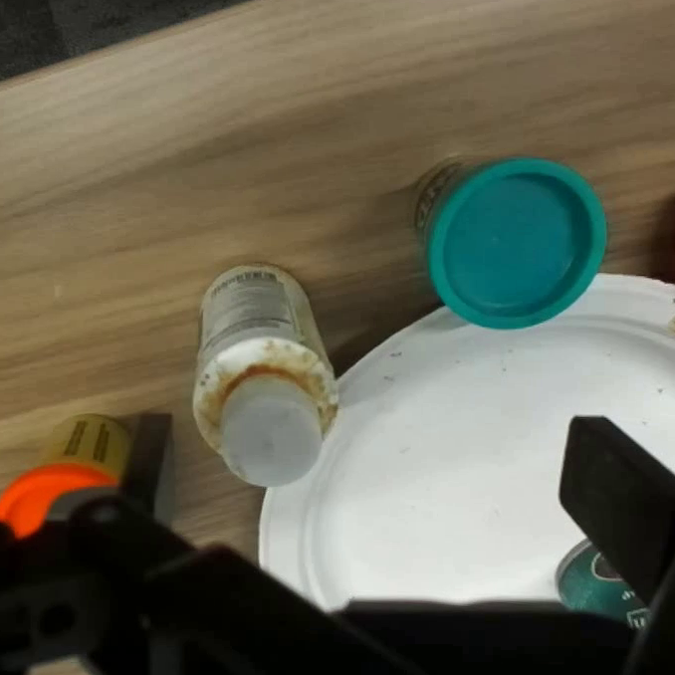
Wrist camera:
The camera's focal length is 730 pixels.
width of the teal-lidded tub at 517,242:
5.1 centimeters
